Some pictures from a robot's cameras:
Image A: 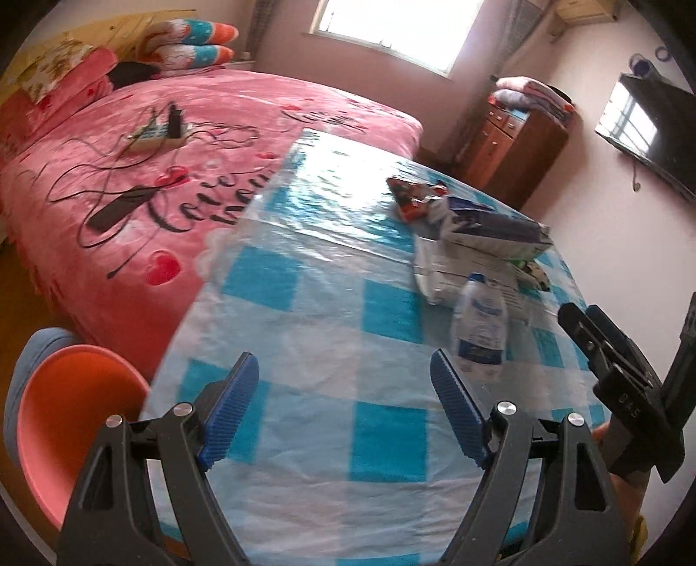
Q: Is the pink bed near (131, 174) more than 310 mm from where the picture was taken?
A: yep
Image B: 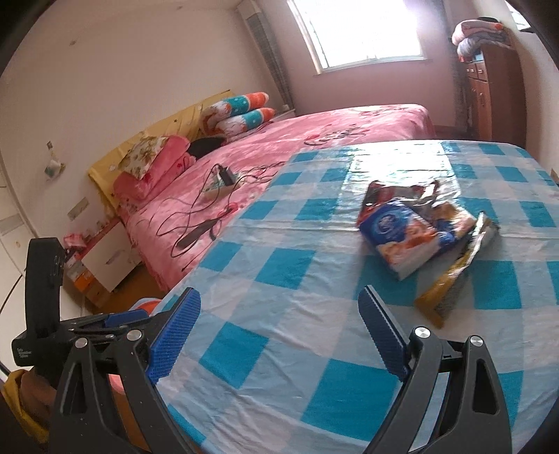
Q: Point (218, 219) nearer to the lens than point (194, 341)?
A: nope
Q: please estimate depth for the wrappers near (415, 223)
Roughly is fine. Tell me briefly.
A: I'd estimate 172 mm.
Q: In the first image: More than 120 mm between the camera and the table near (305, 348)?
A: yep
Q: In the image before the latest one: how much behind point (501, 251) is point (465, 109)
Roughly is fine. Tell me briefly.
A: Looks like 1649 mm.
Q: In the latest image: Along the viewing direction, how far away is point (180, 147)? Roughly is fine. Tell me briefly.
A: 1529 mm or so.
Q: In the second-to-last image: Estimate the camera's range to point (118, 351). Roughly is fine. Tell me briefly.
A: About 218 mm.
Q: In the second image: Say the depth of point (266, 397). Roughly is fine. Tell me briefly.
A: 130 mm, roughly.
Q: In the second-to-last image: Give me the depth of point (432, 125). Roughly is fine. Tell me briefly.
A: 2144 mm.
